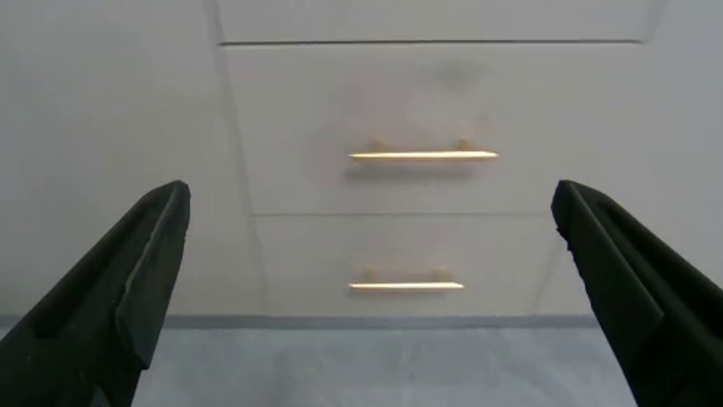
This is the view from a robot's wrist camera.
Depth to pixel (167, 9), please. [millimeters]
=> 411
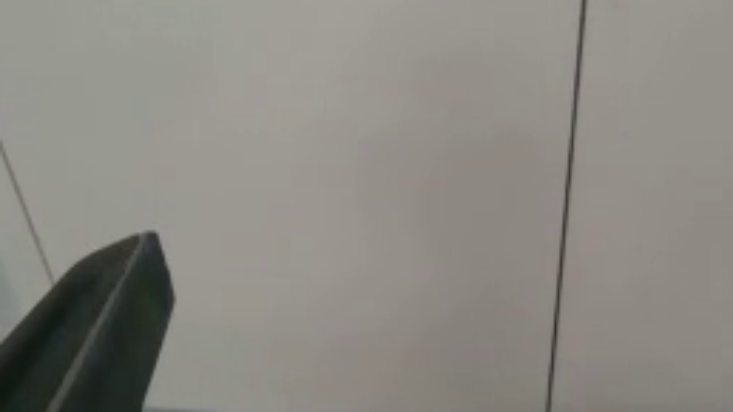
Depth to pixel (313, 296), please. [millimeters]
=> 706
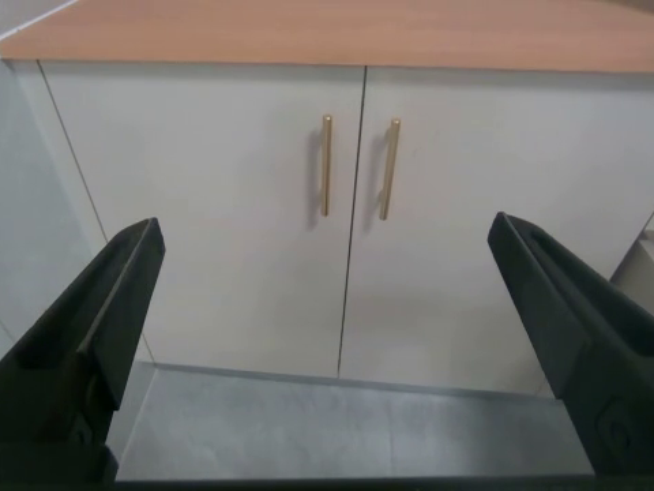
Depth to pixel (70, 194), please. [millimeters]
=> 624
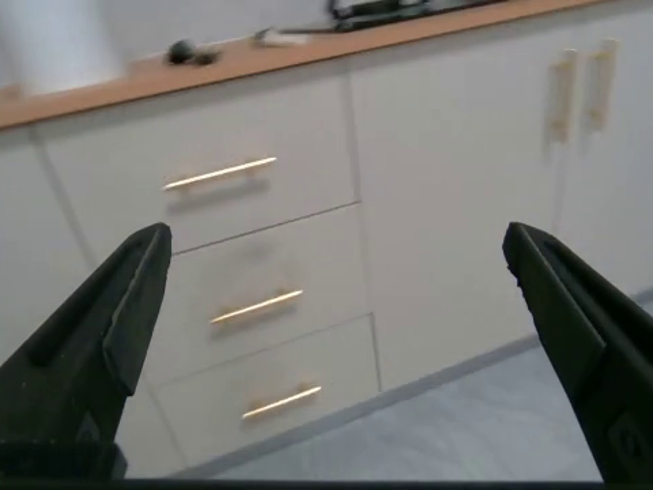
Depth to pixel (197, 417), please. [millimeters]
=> 755
